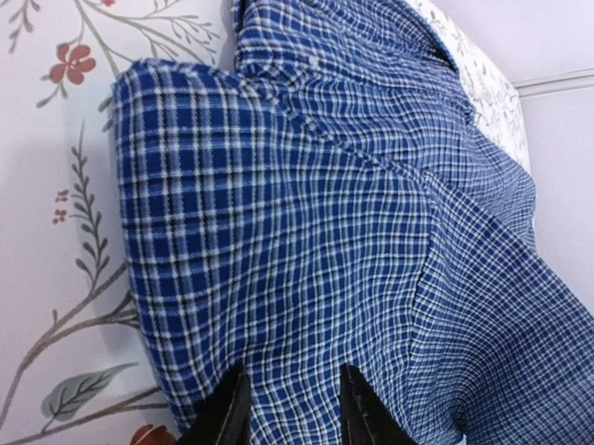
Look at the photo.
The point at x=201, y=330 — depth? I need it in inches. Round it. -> That's 3 in.
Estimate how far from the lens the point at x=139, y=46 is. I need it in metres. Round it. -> Looks like 0.08 m.
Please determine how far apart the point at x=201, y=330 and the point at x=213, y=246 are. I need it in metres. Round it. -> It's about 0.02 m.
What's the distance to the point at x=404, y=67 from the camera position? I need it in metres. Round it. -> 0.15 m from the camera.
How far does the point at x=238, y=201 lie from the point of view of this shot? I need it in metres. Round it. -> It's about 0.08 m away.
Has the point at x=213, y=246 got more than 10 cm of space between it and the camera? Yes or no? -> No.
